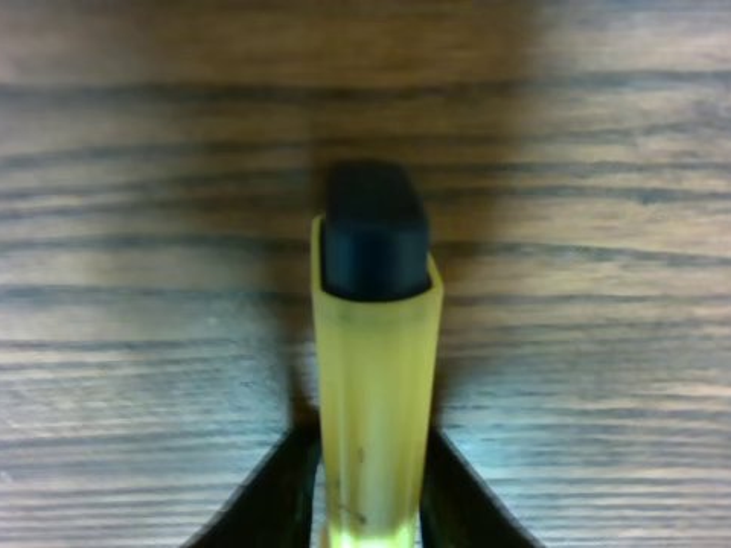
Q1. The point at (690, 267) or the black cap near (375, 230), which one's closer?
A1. The black cap near (375, 230), it seems.

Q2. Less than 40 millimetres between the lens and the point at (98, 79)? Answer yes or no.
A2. no

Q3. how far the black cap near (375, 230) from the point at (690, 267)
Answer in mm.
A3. Approximately 55 millimetres.

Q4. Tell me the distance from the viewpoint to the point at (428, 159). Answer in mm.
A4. Roughly 69 millimetres.

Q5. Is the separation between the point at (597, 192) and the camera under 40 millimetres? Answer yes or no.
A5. no

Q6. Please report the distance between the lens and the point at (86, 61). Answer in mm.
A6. Its depth is about 63 millimetres.

